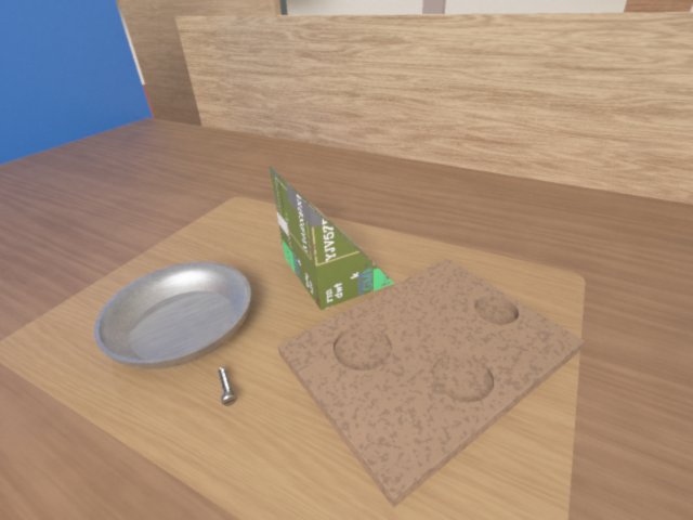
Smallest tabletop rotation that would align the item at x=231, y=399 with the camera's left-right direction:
65 degrees
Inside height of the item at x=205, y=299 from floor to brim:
1 in
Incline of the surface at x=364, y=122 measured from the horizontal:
90 degrees
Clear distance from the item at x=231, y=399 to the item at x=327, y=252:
4 in
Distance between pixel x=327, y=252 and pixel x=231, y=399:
6 in
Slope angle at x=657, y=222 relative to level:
0 degrees
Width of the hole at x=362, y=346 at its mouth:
2 in
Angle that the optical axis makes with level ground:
35 degrees
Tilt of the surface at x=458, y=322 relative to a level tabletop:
0 degrees
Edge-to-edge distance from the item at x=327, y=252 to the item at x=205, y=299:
2 in
